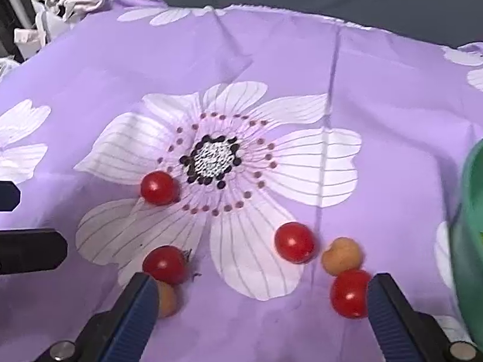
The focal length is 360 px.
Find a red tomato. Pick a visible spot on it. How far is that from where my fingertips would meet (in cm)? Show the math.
Where the fingertips would meet: pixel (269, 286), depth: about 12.9 cm
Red tomato: pixel (347, 290), depth: about 20.6 cm
Forward = object depth - fingertip depth = 20.6 - 12.9 = 7.7 cm
Right of the fingertips: about 4.8 cm
Down from the fingertips: about 2.6 cm
Total distance = sqrt(forward^2 + right^2 + down^2) = sqrt(7.7^2 + 4.8^2 + 2.6^2) = 9.4 cm
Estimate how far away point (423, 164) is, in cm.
27.0
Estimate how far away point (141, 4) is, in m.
0.612
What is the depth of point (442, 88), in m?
0.396
